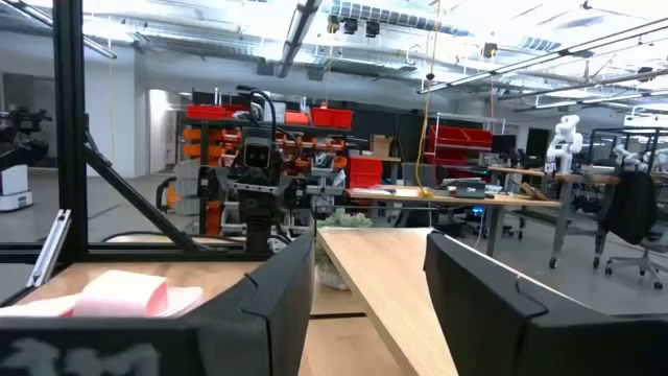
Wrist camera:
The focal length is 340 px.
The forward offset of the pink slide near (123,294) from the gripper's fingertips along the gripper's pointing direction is 21.9 centimetres.
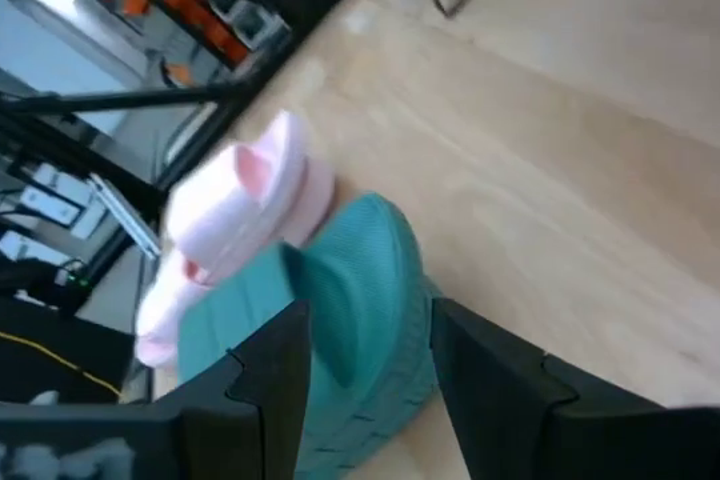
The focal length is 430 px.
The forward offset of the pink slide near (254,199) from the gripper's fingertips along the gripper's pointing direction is 20.1 centimetres.
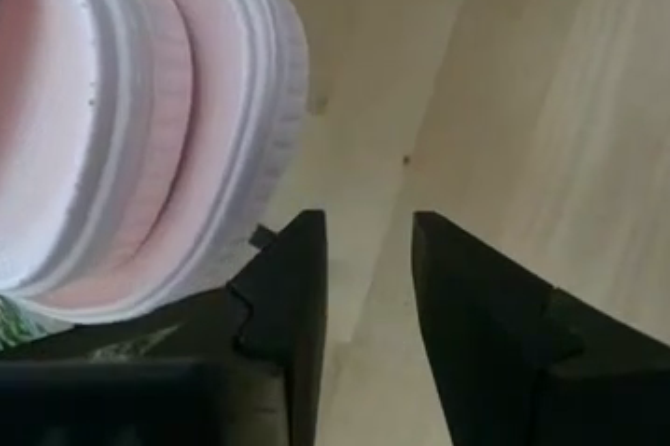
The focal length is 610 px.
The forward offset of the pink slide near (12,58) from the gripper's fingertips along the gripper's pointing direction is 0.9 centimetres.
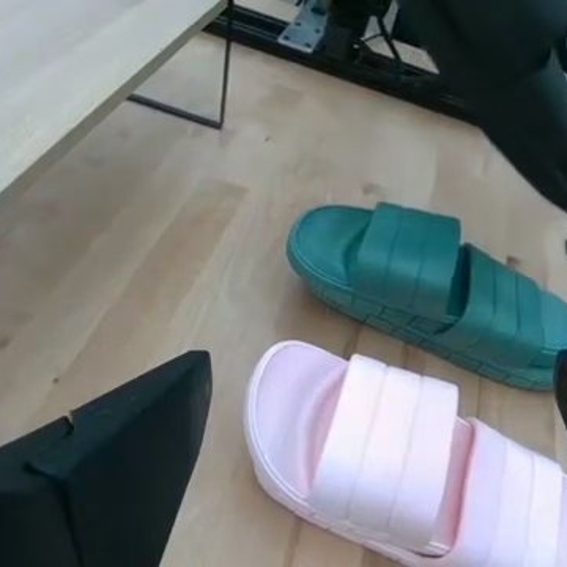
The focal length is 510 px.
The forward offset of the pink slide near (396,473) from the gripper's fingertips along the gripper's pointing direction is 13.1 centimetres.
